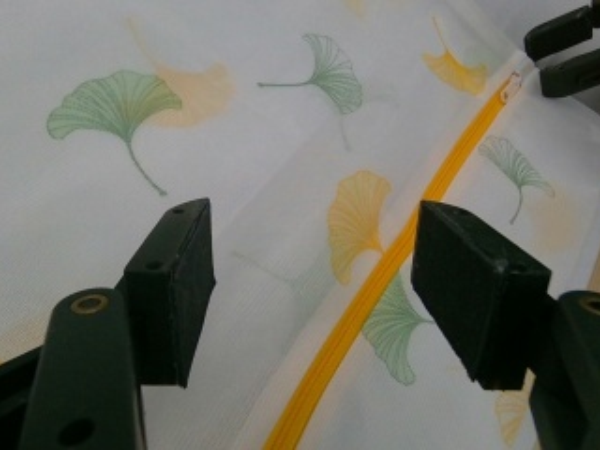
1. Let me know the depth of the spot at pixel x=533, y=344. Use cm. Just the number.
8
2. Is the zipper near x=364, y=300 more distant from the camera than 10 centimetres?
Yep
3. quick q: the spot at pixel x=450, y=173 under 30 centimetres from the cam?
Yep
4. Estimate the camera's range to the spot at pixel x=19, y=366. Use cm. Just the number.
6
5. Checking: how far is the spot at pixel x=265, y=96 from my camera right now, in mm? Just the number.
194
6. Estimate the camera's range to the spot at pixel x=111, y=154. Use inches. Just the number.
6
